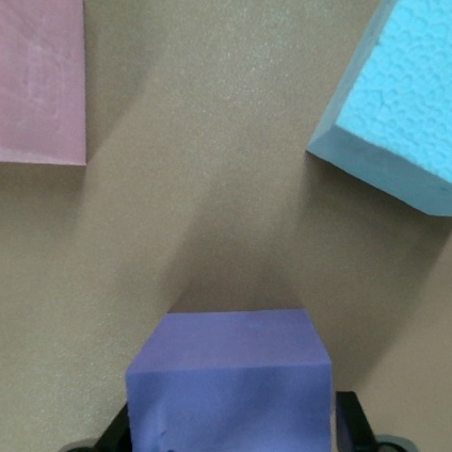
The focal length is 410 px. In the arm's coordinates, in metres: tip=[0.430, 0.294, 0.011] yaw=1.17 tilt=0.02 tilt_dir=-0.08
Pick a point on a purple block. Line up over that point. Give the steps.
Purple block: pixel (229, 389)
Going straight down, the gripper lands at: (243, 407)
Error right in the picture ≈ -0.001 m
Error up in the picture ≈ 0.029 m
Picture right, in the arm's axes = (cos(yaw), sin(yaw)) = (cos(1.17), sin(1.17)) = (0.390, 0.921)
Picture up, in the arm's axes = (-sin(yaw), cos(yaw)) = (-0.921, 0.390)
Move = error right × picture right + error up × picture up = -0.001 × (0.390, 0.921) + 0.029 × (-0.921, 0.390) = (-0.027, 0.010) m
New position = tip + move = (0.430, 0.294) + (-0.027, 0.010) = (0.403, 0.304) m
Distance to move = √((-0.027)² + 0.010²) = 0.029 m
Already lined up (within 0.02 m)? 0.029 ≥ 0.02, so no
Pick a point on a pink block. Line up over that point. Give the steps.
Pink block: pixel (6, 101)
Going straight down, the gripper lands at: (243, 407)
Error right in the picture ≈ -0.062 m
Error up in the picture ≈ 0.110 m
Picture right, in the arm's axes = (cos(yaw), sin(yaw)) = (cos(1.17), sin(1.17)) = (0.390, 0.921)
Picture up, in the arm's axes = (-sin(yaw), cos(yaw)) = (-0.921, 0.390)
Move = error right × picture right + error up × picture up = -0.062 × (0.390, 0.921) + 0.110 × (-0.921, 0.390) = (-0.125, -0.014) m
New position = tip + move = (0.430, 0.294) + (-0.125, -0.014) = (0.305, 0.280) m
Distance to move = √((-0.125)² + (-0.014)²) = 0.126 m
Already lined up (within 0.02 m)? 0.126 ≥ 0.02, so no
